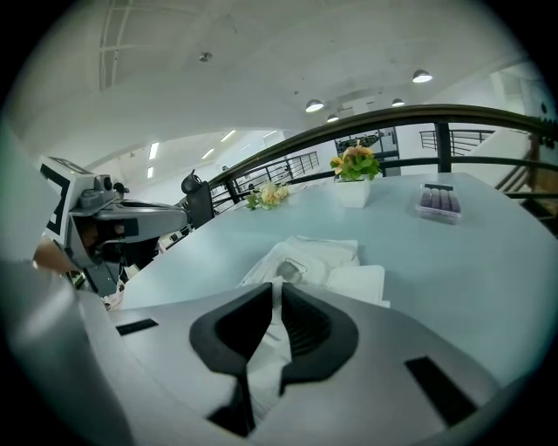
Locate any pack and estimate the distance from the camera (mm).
(305, 253), 147 millimeters
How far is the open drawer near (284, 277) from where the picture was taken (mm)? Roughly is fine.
No open drawer visible
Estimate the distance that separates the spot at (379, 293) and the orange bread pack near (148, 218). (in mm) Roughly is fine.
No orange bread pack in this image
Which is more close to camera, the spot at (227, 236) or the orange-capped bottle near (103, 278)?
Not in view
